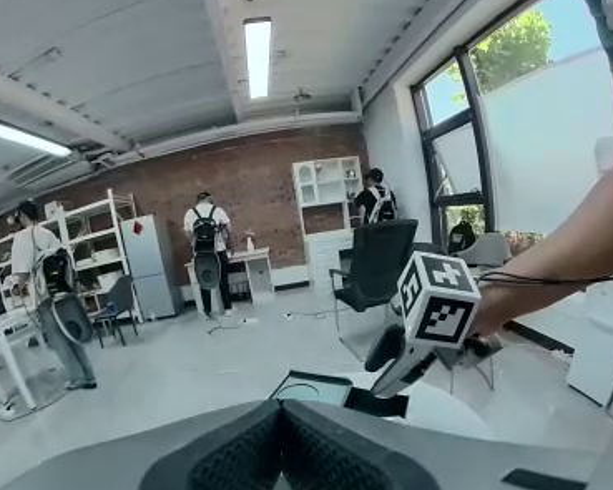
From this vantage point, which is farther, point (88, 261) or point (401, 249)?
point (88, 261)

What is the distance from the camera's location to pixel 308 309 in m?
4.659

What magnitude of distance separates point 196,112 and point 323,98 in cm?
290.8

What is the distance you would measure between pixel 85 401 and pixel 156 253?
3.372 m

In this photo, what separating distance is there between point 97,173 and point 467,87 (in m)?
8.047

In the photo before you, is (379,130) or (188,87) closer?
(188,87)

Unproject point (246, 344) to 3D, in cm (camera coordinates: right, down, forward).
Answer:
(-87.7, 147.4, 343.5)

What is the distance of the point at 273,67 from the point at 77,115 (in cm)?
375.2

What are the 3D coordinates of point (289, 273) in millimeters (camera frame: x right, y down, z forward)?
(-418, 715, 6324)

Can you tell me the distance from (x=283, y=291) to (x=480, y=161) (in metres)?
4.867

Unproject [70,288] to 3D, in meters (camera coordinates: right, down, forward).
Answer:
(-2.992, 0.465, 2.363)

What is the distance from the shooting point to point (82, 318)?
244.3 centimetres

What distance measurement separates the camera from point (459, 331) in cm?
33.9

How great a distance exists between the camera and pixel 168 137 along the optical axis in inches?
220.98

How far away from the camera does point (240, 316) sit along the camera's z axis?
15.290ft

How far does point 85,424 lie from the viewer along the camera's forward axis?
5.315 ft

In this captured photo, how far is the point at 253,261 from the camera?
5.523 metres

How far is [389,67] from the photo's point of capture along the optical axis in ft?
14.192

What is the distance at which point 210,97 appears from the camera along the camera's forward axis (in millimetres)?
4557

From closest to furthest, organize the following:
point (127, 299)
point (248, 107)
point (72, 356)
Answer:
point (72, 356) → point (127, 299) → point (248, 107)

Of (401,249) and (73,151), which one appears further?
(73,151)

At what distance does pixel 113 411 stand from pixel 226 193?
505.3 cm

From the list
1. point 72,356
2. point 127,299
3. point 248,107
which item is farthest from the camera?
point 248,107
